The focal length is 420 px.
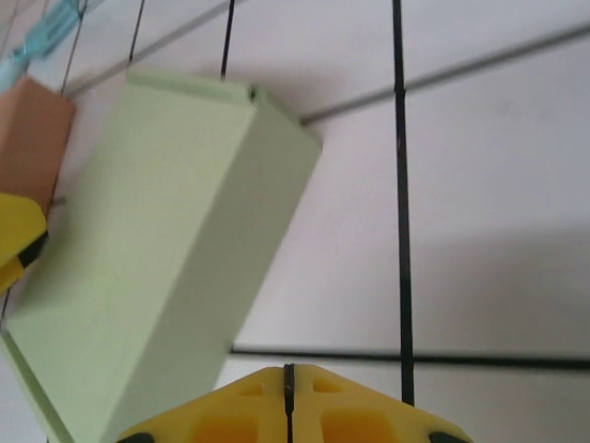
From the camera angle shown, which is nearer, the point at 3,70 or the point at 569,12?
the point at 569,12

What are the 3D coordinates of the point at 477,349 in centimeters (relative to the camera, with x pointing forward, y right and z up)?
(12.2, 5.3, -3.7)

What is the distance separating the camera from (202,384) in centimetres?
16.7

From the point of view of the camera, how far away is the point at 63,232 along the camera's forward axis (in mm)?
205

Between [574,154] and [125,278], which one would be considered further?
[125,278]

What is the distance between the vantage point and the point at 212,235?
0.493 feet

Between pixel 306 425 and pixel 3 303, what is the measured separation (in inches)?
12.67

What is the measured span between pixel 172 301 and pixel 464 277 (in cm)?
9.7

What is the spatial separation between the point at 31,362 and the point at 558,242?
21.2 cm

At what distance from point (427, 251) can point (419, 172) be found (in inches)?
1.15

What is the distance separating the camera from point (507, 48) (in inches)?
5.80

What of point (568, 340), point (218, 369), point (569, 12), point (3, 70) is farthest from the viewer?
point (3, 70)

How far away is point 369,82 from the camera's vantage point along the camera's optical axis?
6.94 inches

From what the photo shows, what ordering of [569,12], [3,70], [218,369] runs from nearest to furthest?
[569,12] < [218,369] < [3,70]

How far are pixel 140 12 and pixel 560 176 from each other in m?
0.31

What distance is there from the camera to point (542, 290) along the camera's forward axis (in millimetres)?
118

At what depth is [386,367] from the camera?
0.14 meters

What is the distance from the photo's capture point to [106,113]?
30.2 cm

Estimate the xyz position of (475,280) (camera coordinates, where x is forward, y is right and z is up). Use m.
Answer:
(0.129, 0.055, -0.018)

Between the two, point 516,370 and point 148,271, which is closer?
point 516,370

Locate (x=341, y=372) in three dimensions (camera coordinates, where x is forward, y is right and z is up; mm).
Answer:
(143, 16, -52)

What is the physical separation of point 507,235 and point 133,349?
5.09 inches

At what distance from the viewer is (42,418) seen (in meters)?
0.16
